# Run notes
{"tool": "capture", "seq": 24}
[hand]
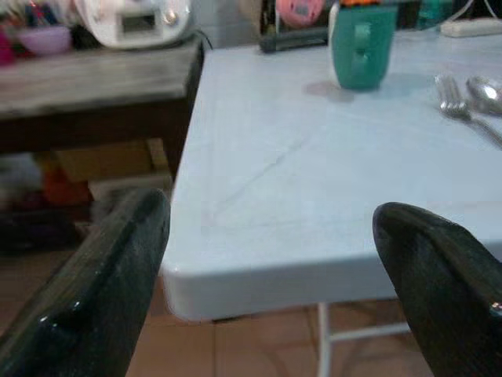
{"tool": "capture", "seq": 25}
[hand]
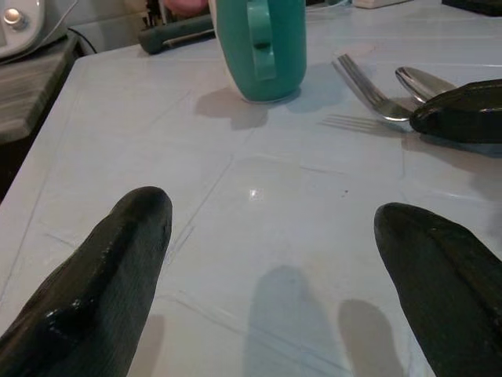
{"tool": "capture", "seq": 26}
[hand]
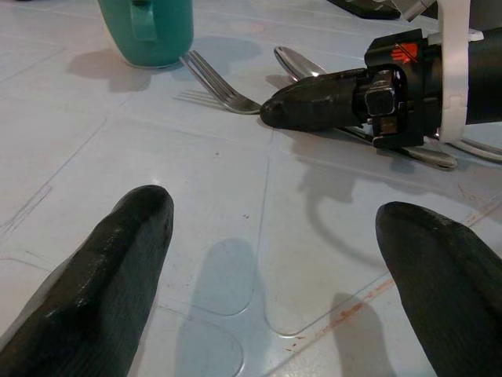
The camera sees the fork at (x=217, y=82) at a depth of 10.1 inches.
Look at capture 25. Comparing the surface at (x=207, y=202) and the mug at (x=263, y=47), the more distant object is the mug at (x=263, y=47).
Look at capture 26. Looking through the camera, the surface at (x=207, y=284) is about 5.0 inches away.
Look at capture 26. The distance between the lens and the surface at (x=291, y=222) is 6.0 inches.
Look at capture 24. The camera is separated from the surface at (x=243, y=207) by 9.0 inches.
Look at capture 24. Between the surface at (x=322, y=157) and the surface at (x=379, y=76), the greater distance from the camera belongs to the surface at (x=379, y=76).
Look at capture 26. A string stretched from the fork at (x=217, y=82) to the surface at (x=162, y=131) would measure 3.0 inches.
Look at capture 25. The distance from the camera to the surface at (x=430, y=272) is 2.9 inches.
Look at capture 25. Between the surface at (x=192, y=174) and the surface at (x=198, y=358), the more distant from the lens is the surface at (x=192, y=174).
